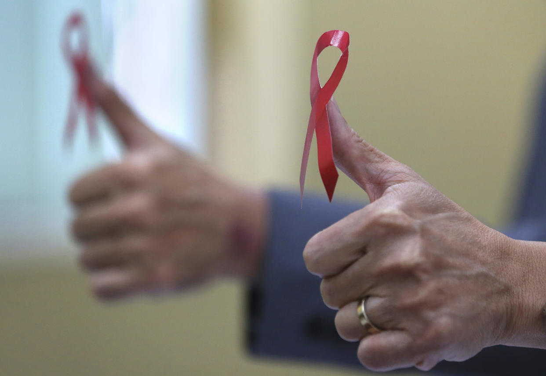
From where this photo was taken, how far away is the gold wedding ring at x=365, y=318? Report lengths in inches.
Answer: roughly 19 in
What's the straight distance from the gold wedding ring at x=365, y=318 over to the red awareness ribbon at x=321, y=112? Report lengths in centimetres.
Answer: roughly 12 cm
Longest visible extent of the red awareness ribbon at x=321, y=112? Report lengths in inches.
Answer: roughly 4 in
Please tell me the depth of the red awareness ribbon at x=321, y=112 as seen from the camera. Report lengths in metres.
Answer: roughly 0.46 m
